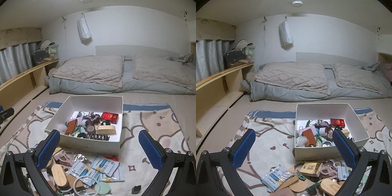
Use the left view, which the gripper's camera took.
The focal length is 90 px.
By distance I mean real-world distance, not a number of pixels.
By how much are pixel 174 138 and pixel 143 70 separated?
0.634m

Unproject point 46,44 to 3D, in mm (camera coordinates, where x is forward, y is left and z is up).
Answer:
(924, 664, 693)

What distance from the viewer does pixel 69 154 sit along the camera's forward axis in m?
0.326

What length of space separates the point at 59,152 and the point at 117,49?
113.7cm

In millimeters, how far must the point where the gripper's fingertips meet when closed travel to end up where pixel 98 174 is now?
241

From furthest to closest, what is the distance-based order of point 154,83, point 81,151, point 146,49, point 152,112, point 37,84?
1. point 37,84
2. point 146,49
3. point 154,83
4. point 152,112
5. point 81,151

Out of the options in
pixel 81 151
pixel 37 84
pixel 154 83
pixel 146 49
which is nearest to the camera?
pixel 81 151

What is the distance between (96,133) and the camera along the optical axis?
41.3cm

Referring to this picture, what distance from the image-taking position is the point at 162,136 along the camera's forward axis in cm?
33.2

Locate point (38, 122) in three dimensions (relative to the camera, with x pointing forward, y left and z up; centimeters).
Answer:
(50.9, 39.3, -15.7)

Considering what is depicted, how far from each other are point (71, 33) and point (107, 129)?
1240mm

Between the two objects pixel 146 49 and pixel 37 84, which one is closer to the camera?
pixel 146 49

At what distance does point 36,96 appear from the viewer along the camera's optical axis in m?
0.876

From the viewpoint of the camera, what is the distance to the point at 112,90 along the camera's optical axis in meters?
0.796

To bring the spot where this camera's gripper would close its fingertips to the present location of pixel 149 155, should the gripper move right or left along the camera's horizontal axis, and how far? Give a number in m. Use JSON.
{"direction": "right", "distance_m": 0.049}

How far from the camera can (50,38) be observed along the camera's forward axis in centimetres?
105.7

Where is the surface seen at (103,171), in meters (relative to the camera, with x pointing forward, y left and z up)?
(0.238, -0.017, -0.245)

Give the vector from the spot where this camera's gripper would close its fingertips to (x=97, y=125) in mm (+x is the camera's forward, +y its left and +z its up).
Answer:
(332, 8, -95)

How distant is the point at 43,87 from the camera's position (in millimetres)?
1011

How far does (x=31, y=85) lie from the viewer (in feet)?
3.376

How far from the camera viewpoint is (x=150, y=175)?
0.199 m

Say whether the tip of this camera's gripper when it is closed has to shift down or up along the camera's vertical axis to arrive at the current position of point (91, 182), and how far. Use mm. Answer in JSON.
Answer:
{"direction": "down", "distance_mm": 217}

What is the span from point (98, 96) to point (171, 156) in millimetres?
454

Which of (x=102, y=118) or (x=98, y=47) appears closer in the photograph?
(x=102, y=118)

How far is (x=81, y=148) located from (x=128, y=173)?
0.683 feet

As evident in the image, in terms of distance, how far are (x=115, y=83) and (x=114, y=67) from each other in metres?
0.184

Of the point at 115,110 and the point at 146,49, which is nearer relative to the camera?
the point at 115,110
